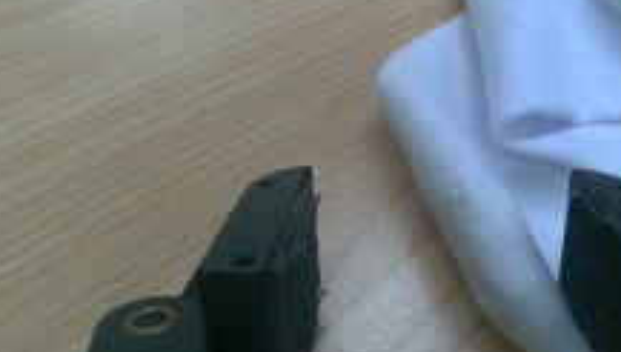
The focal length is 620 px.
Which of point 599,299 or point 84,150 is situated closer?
point 599,299

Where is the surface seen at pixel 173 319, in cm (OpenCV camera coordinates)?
(-1.5, 1.7, 7.3)

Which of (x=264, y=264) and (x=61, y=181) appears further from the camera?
(x=61, y=181)

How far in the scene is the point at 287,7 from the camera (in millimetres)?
154

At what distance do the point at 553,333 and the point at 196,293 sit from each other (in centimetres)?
5.3

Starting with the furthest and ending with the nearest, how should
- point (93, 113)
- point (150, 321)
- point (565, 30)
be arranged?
1. point (93, 113)
2. point (565, 30)
3. point (150, 321)

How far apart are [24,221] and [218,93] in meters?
0.046

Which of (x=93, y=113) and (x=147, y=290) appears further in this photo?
(x=93, y=113)

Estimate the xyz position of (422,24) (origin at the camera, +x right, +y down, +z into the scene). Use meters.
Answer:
(0.027, -0.036, 0.150)

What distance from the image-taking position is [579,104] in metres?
0.110

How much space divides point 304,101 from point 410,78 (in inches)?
1.21

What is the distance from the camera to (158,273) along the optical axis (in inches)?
4.67

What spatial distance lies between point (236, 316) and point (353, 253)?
4.7 centimetres

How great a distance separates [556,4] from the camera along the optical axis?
4.66 inches

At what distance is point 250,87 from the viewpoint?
0.464ft

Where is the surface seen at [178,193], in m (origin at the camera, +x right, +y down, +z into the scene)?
(-0.025, 0.004, 0.128)

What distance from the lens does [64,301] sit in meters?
0.117

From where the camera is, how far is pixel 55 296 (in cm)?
11.7

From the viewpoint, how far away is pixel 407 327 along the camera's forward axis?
11.0cm

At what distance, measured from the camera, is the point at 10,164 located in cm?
13.3

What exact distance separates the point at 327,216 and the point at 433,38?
4.2 centimetres

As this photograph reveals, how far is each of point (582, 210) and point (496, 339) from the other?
3.3 cm

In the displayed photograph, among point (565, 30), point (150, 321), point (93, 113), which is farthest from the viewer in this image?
point (93, 113)
